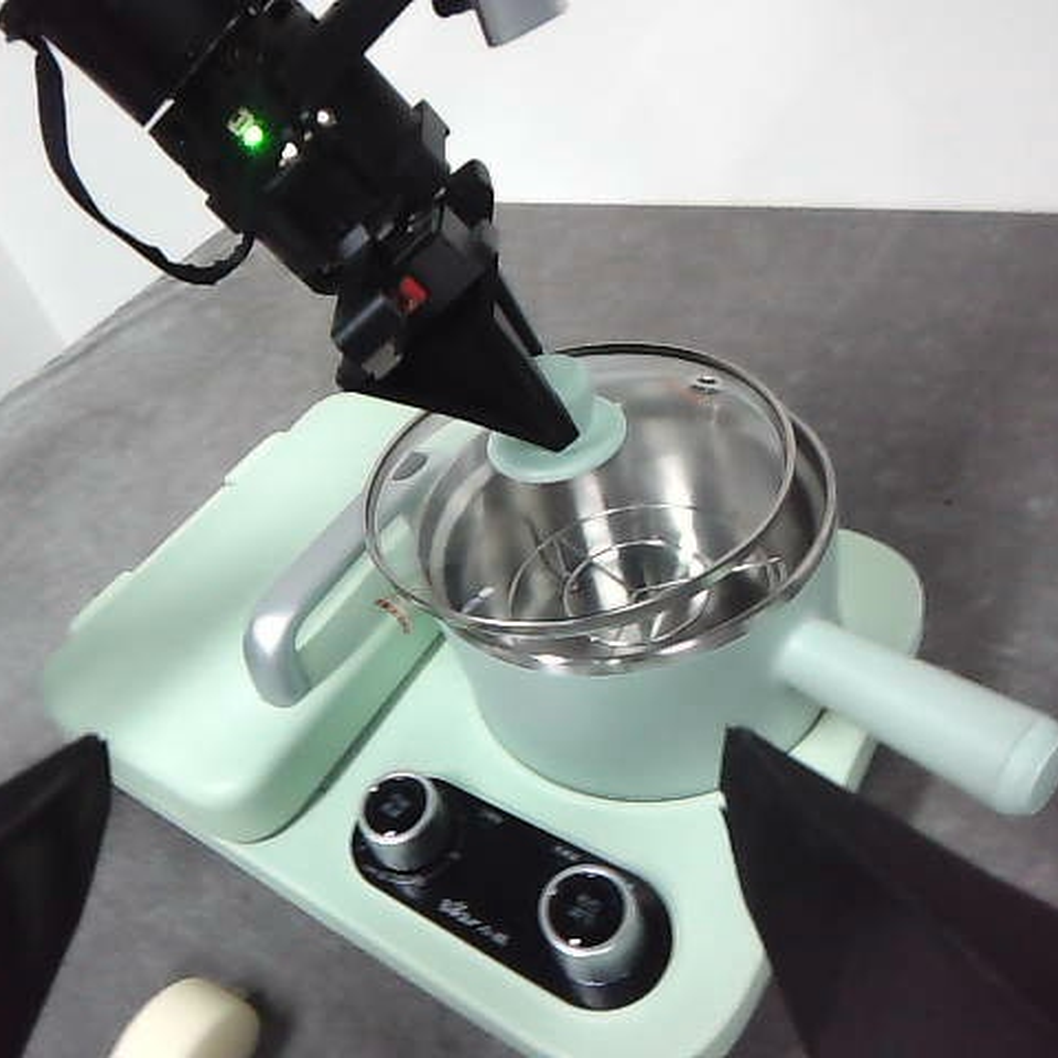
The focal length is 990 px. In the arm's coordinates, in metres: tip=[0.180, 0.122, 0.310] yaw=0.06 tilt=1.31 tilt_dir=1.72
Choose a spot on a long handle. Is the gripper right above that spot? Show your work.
Long handle: pixel (986, 743)
Going straight down, the gripper lands: below the image
Offset right in the image ≈ 0.114 m
Offset up in the image ≈ 0.108 m
Image right, in the arm's axes = (cos(yaw), sin(yaw)) = (cos(0.06), sin(0.06)) = (0.998, 0.060)
Image up, in the arm's axes = (-sin(yaw), cos(yaw)) = (-0.060, 0.998)
Move = offset right * image right + offset up * image up = 0.114 * (0.998, 0.060) + 0.108 * (-0.060, 0.998) = (0.107, 0.115) m
Target = tip + move = (0.180, 0.122) + (0.107, 0.115) = (0.287, 0.237) m
Distance to move = sqrt(0.107^2 + 0.115^2) = 0.157 m
Lined up (within 0.02 m)? 0.157 >= 0.02, so no
